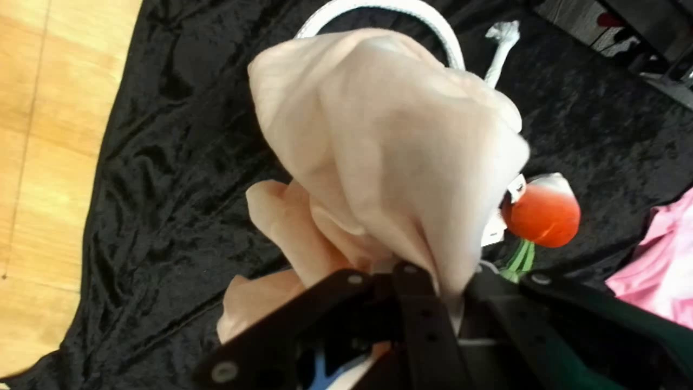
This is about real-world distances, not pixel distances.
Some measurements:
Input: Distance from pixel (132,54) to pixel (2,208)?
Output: Approximately 192 mm.
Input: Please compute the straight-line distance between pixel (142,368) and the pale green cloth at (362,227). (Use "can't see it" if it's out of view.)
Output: can't see it
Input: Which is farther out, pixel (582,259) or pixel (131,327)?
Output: Pixel (582,259).
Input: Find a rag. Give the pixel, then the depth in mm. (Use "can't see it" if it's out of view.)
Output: (390,118), 143 mm
